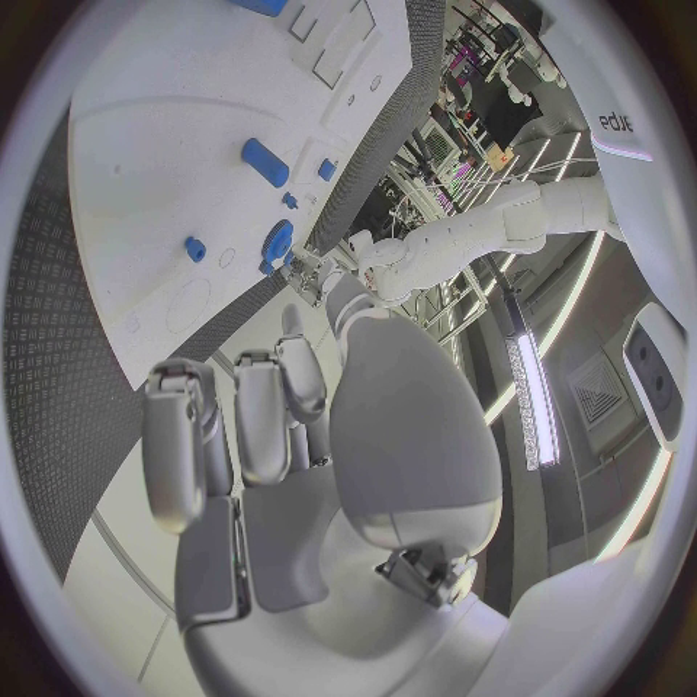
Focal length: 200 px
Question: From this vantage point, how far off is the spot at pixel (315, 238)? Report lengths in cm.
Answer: 49.9 cm

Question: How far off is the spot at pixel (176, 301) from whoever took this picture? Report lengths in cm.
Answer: 15.9 cm

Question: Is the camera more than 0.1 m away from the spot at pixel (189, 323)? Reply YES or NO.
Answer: YES

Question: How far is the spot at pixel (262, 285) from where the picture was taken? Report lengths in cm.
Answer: 37.2 cm

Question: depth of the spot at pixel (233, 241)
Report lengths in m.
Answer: 0.195 m

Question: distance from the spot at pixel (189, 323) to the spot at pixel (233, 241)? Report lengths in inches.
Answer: 3.9 in

